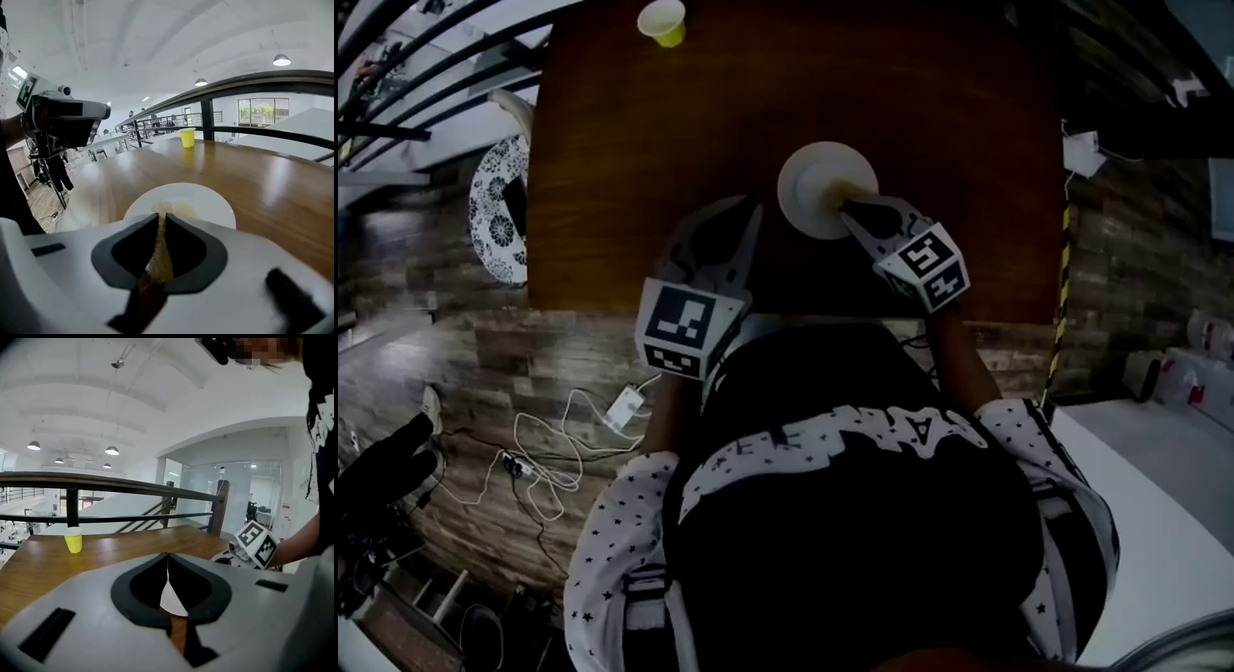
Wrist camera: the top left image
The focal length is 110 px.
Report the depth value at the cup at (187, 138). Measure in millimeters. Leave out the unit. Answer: 449
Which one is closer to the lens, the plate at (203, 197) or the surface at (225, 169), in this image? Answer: plate at (203, 197)
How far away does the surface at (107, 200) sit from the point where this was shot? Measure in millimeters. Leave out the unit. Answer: 211
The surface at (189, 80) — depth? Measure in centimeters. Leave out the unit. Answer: 427.4
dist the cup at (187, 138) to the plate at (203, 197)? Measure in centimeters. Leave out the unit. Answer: 32.9
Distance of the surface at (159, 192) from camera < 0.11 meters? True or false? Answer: False
